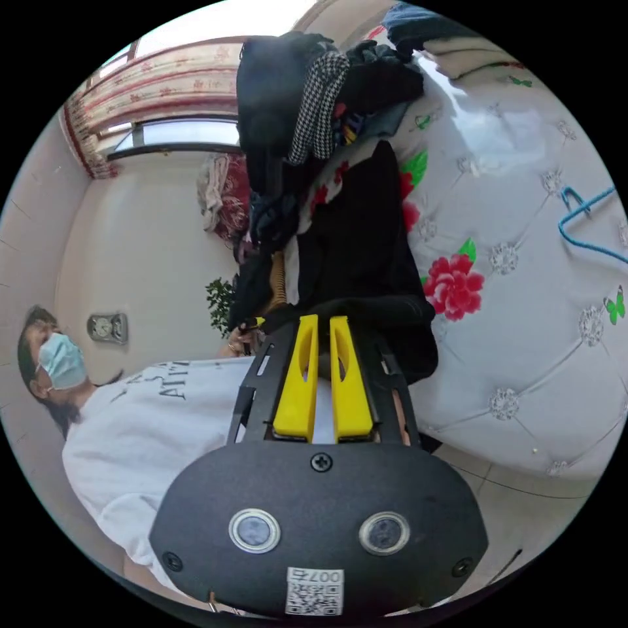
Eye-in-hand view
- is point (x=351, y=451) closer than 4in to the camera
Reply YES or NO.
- YES
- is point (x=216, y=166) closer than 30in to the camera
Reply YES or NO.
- NO
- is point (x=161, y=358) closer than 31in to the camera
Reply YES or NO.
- NO
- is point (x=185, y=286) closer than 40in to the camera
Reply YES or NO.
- NO
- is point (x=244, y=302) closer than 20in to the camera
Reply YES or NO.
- NO
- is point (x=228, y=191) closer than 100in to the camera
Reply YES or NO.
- YES
